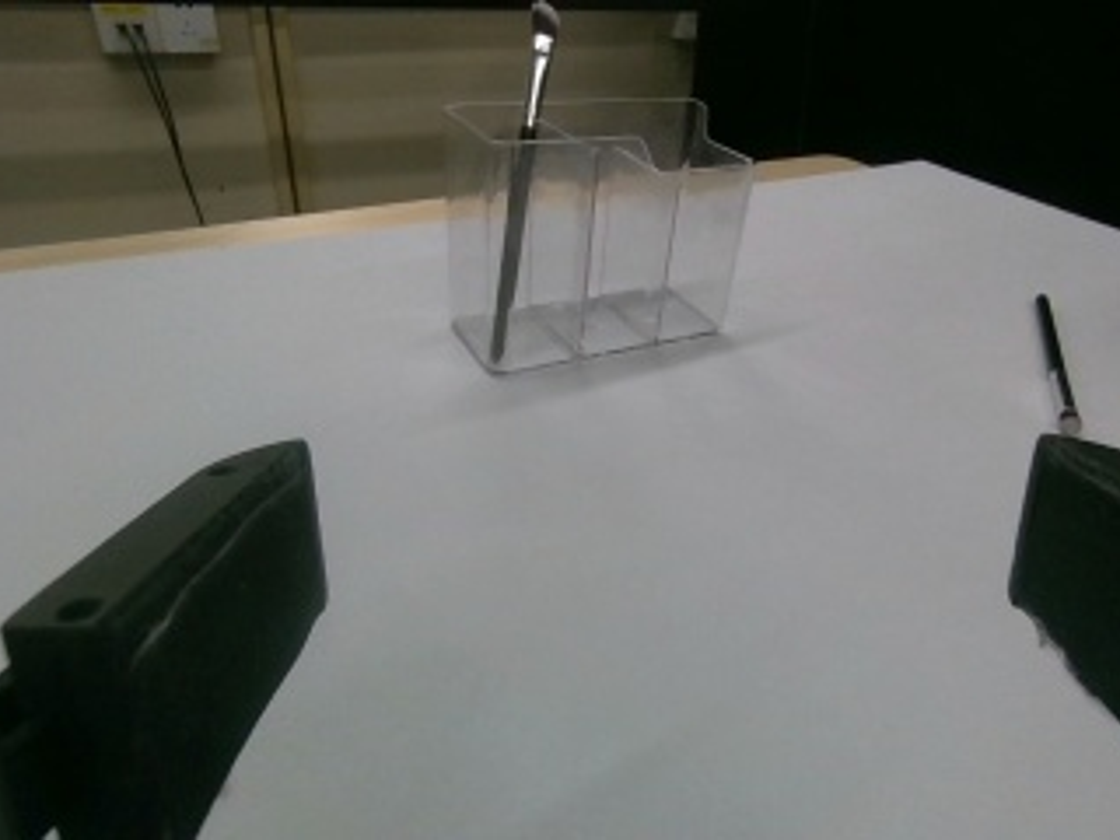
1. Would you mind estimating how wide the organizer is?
approx. 13.1 cm
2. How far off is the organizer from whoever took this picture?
approx. 33.2 cm
